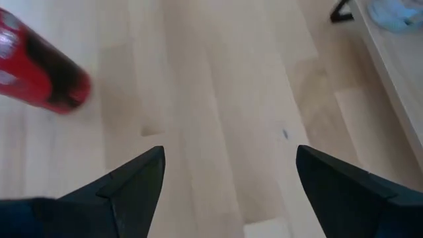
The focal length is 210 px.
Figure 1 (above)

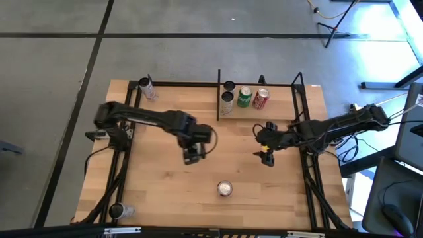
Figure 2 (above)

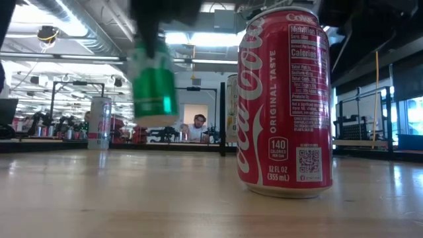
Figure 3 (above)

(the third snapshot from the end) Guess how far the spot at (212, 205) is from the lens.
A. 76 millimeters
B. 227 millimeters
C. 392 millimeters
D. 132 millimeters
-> B.
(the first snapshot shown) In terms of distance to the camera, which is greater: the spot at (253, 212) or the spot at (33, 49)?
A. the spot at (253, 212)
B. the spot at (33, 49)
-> A.
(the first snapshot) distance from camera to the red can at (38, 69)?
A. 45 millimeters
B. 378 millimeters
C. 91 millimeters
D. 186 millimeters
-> D.
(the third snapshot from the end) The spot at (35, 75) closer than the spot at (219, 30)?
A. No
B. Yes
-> B.
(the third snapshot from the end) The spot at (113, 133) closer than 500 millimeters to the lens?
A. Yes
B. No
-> A.
